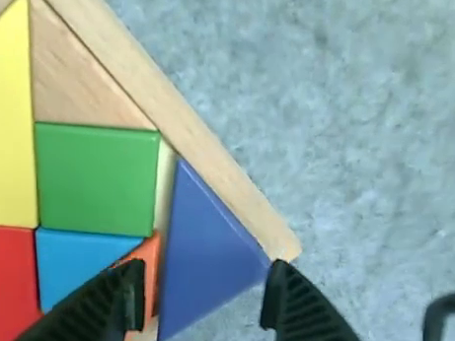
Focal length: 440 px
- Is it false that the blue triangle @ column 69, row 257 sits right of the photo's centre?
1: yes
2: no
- 1
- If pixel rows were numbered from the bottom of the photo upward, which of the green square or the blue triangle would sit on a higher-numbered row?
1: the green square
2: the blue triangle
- 1
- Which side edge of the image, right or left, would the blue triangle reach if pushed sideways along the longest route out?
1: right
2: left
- 1
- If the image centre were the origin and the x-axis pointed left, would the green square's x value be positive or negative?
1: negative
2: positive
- 2
